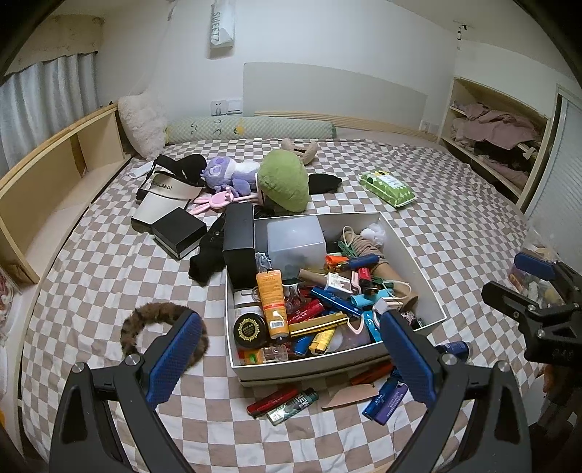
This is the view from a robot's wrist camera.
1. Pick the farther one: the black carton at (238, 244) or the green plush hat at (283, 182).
green plush hat
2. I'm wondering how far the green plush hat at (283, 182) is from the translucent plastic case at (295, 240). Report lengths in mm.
208
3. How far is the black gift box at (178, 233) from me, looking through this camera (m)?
0.462
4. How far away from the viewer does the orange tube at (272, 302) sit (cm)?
29.4
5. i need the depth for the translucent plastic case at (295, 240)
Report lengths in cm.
35.9
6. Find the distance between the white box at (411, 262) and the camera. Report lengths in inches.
13.6
